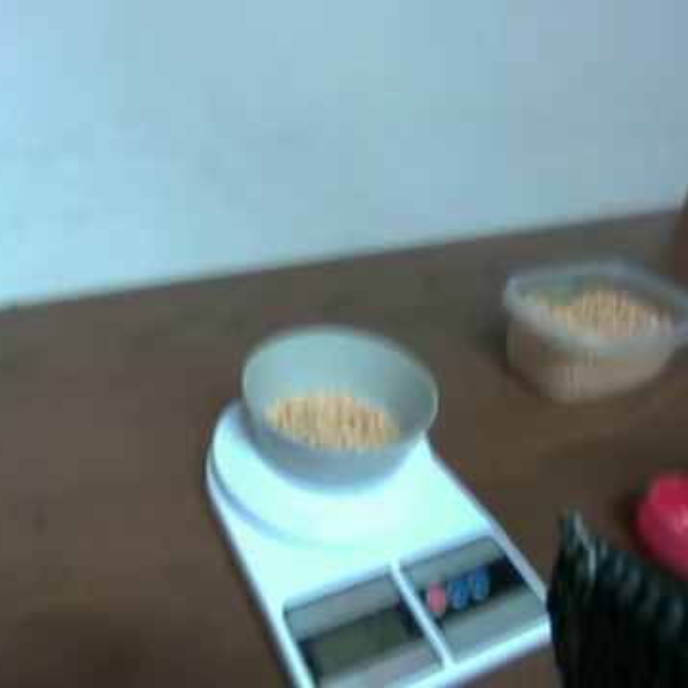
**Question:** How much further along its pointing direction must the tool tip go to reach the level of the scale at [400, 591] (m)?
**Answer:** 0.171 metres more.

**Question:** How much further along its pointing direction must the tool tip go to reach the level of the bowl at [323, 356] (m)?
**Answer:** 0.313 metres more.

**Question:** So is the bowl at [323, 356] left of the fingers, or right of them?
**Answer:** I'm going with right.

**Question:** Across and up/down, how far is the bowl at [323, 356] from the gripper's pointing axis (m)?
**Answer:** Shift 0.041 metres right and 0.124 metres down.

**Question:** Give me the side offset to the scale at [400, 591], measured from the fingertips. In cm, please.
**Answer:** Something like 7.3 centimetres right.

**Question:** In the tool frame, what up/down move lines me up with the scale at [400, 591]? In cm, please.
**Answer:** Move the gripper 19.4 centimetres down.

